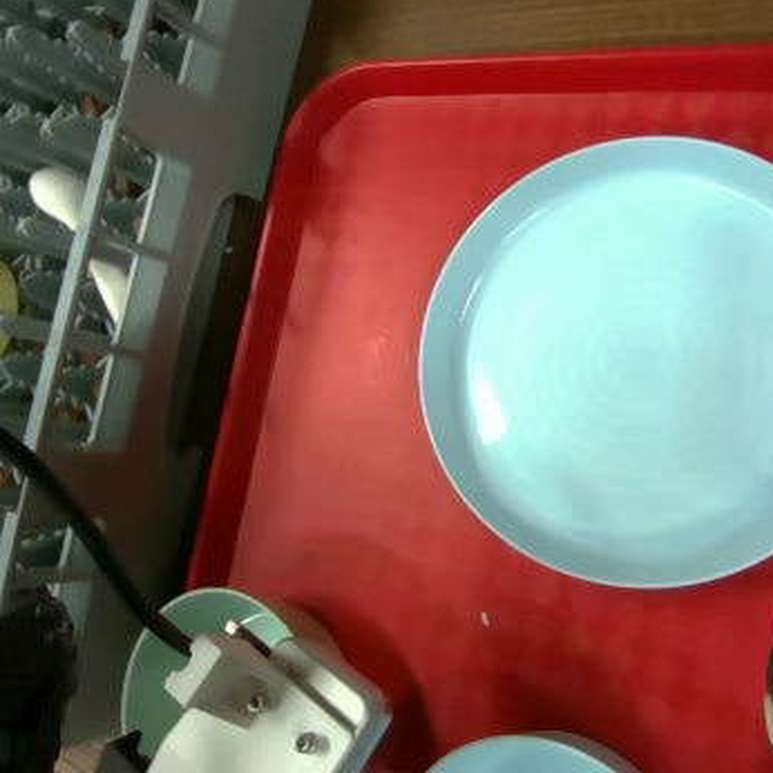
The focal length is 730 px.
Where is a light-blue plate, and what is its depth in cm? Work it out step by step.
Location: (655, 349)
Opposite edges: (654, 139), (654, 586)
Apparent size = 586 - 139 = 447 px
Actual size ≈ 18.3 cm
Distance from the camera = focal length × actual size / apparent size = 730 × 18.3 / 447 = 29.9 cm
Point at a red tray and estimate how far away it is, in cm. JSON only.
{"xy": [506, 649], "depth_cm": 31.8}
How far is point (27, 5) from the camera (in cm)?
46.7
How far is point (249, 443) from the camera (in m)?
0.39
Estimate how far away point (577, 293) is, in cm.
32.4
